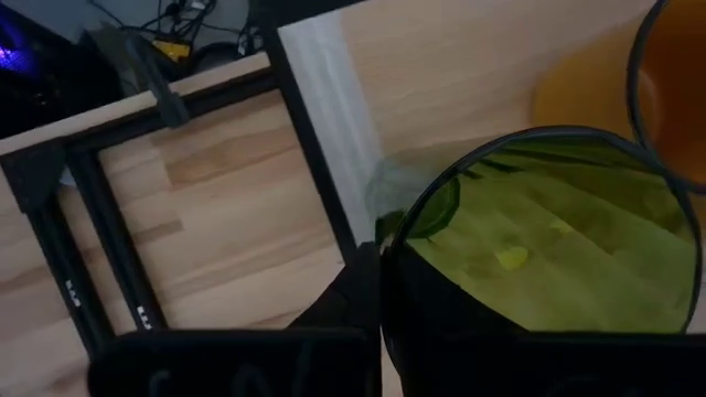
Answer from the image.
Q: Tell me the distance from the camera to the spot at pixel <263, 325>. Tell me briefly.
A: Somewhere near 39.1 cm.
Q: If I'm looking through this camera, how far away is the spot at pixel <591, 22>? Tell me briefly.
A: Estimated at 25.4 cm.
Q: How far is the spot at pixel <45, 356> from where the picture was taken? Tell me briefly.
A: It's roughly 36.2 cm from the lens.
